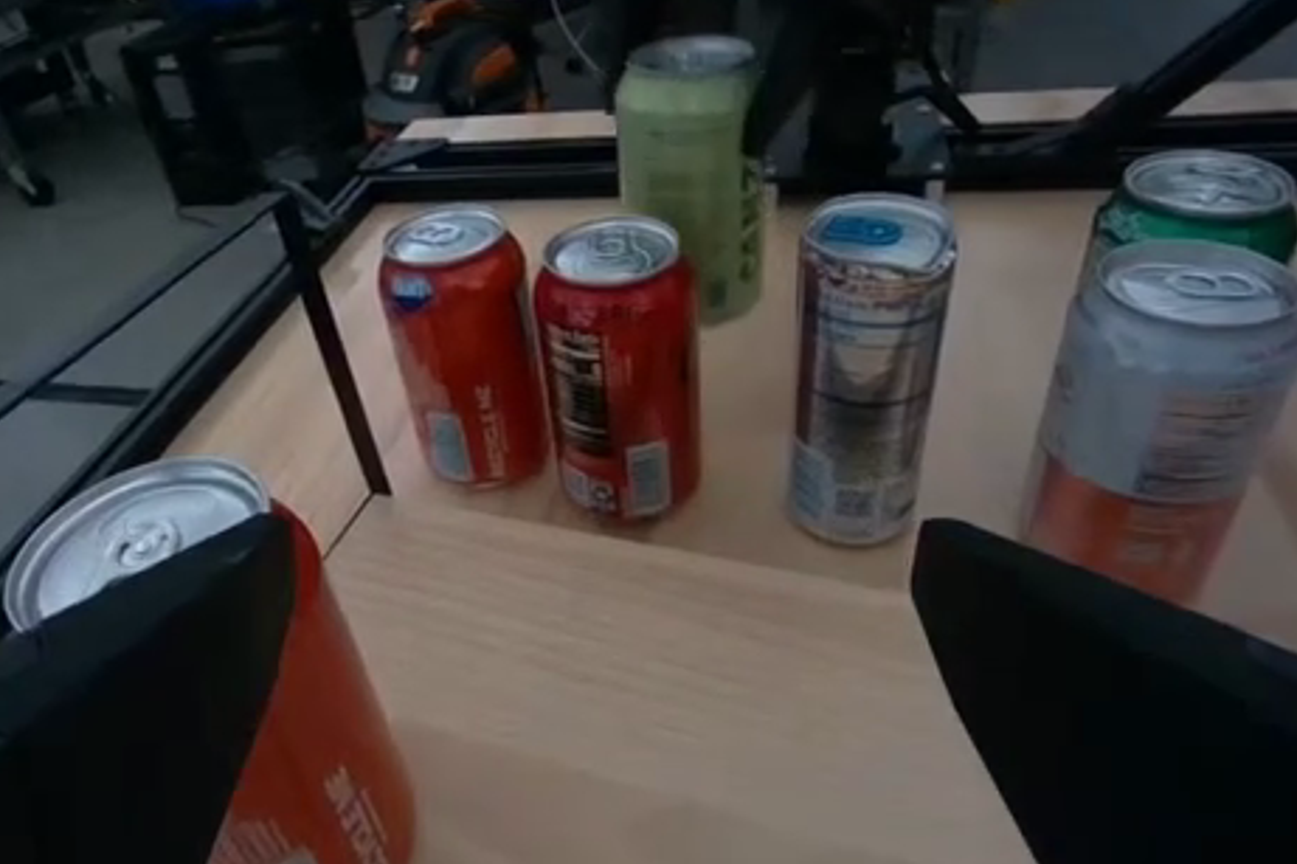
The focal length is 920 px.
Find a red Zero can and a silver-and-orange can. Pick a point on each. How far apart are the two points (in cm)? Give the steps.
Red Zero can: at (617, 282), depth ≈ 33.9 cm
Silver-and-orange can: at (1185, 336), depth ≈ 27.2 cm
Difference across the image ≈ 16.7 cm
Depth difference = 33.9 - 27.2 = 6.7 cm
Distance = sqrt(difference across the image^2 + depth difference^2) = sqrt(16.7^2 + 6.7^2) = 18.0 cm
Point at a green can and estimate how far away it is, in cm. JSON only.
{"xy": [1197, 195], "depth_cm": 32.0}
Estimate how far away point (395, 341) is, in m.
0.40
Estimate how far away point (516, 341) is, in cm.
40.0
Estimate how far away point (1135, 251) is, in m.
0.30
